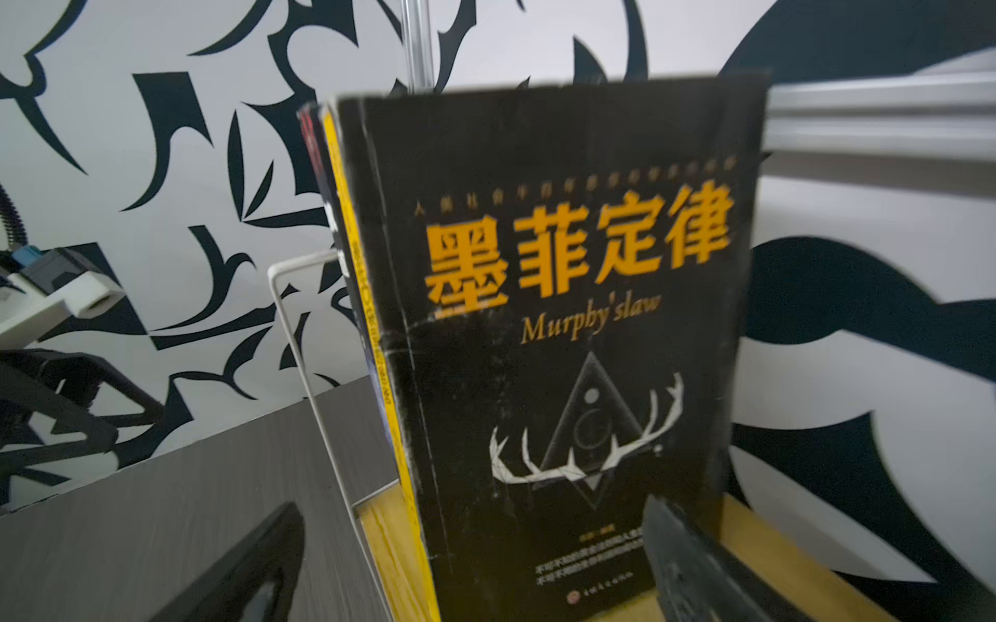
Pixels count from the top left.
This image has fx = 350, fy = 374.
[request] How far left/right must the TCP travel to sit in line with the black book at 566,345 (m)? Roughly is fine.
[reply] Right by 0.03 meters
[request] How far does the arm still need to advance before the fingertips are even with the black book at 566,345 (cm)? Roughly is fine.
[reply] 5 centimeters
